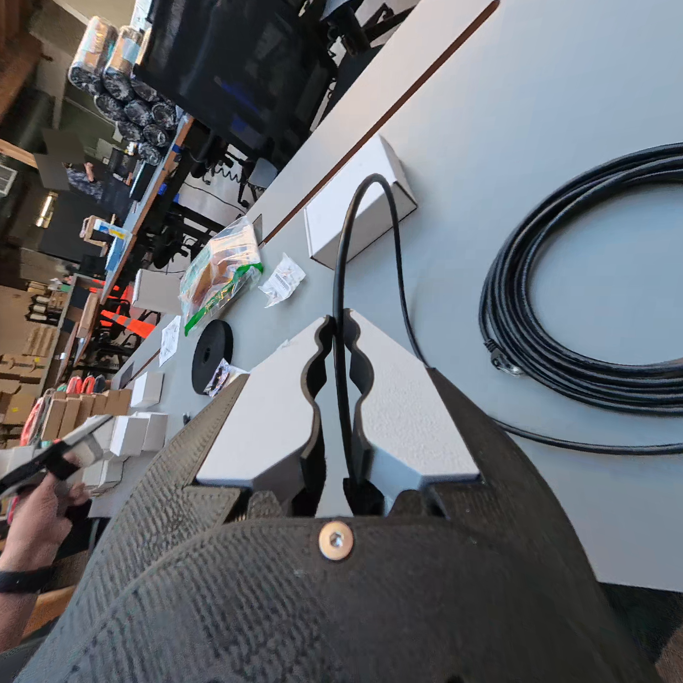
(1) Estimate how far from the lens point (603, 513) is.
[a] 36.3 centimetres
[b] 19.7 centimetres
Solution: b
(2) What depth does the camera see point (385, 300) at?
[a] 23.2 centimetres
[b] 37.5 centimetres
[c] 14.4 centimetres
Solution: b
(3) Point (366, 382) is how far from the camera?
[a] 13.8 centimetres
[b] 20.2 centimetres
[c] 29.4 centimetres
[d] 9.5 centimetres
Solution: d
